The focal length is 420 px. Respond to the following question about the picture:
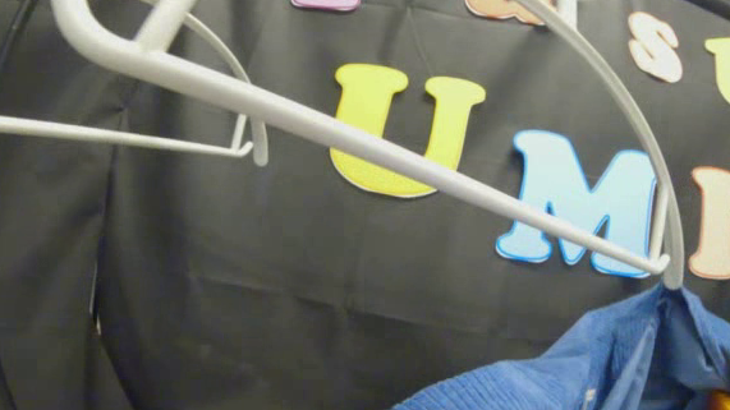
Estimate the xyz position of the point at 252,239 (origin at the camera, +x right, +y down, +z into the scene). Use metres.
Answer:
(-0.194, 0.066, 0.680)

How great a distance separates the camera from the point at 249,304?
2.186 ft

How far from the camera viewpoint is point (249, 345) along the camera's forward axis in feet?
2.184

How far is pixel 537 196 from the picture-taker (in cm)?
67.4

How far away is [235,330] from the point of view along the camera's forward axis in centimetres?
67.1

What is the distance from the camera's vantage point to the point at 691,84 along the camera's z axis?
60.5 centimetres

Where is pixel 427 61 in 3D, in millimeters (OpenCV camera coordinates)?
(116, -310, 725)

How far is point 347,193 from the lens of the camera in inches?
25.82

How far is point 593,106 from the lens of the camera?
67.7cm

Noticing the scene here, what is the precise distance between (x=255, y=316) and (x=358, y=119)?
17.63 inches

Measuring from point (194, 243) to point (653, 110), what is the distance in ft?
3.002

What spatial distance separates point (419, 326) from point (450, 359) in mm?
83

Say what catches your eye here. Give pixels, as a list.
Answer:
- hanger (333, 65)
- dark rail (717, 1)

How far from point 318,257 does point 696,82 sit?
0.859 m

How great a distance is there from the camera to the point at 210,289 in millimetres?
686
